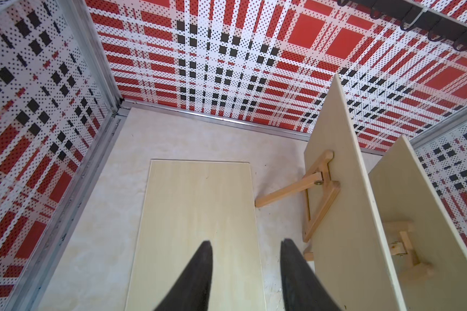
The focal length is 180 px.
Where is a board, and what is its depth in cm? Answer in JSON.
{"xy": [198, 203], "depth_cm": 50.6}
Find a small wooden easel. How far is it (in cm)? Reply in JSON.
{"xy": [317, 177], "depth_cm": 38.8}
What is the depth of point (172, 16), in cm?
43.3
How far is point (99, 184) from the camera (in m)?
0.471
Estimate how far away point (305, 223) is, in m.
0.565
